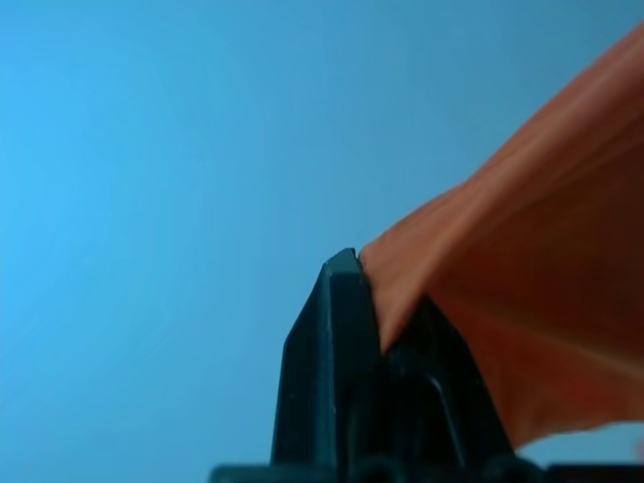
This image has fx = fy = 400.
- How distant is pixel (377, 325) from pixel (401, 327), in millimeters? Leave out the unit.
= 4
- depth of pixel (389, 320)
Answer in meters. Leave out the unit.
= 0.066
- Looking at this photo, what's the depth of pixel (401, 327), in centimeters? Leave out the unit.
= 6.5
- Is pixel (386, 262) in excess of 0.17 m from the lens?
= No
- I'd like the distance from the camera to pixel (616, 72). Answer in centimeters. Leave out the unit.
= 10.2
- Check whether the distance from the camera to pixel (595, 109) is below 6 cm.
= No
